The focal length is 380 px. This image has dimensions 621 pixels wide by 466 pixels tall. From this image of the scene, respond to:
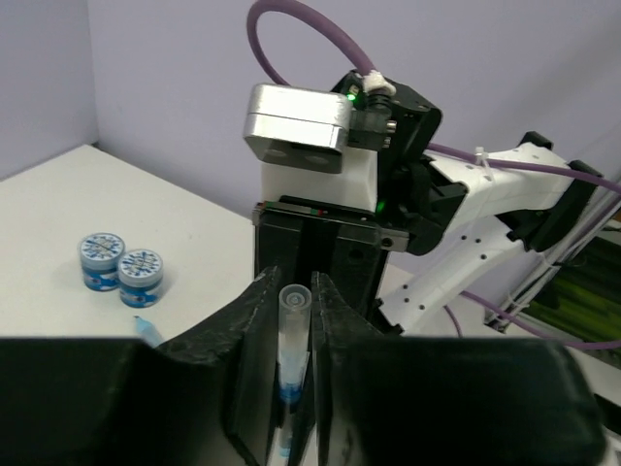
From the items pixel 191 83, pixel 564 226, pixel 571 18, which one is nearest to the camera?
pixel 564 226

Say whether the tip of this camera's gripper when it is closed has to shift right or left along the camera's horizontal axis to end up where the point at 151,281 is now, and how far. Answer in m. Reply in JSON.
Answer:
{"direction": "left", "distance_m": 0.233}

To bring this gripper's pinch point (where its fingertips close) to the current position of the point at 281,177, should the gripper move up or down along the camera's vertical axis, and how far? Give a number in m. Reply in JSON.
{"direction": "up", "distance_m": 0.046}

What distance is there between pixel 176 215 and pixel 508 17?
2.183 ft

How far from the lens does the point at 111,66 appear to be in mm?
793

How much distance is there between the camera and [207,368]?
4.8 centimetres

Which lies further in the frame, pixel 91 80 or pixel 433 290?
pixel 91 80

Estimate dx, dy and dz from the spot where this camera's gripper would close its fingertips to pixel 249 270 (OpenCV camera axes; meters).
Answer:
(-0.109, 0.048, 0.574)

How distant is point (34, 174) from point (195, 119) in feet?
1.11

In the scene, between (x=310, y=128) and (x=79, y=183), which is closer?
(x=310, y=128)

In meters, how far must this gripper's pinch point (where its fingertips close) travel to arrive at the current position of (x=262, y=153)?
0.06

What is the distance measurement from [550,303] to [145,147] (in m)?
2.41

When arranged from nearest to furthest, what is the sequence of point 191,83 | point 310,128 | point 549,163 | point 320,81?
point 310,128 → point 549,163 → point 320,81 → point 191,83

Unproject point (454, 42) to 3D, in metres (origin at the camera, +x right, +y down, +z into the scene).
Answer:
(0.217, -0.293, 0.569)

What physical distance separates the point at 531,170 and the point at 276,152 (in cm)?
31.3

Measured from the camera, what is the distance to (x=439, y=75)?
600 mm

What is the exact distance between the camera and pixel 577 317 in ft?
7.45

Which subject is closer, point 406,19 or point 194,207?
point 406,19

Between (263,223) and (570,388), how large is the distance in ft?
0.51

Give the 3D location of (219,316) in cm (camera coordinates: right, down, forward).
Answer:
(-2.3, 2.0, 9.6)

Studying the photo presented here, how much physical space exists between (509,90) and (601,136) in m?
0.15

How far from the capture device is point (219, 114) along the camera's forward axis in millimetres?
770

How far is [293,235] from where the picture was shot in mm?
180

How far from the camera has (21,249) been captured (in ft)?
2.03

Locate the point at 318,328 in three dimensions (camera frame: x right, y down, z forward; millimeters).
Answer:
(2, 21, 88)

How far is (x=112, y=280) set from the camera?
59.2 cm

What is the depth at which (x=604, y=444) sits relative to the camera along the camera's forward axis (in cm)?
2.9
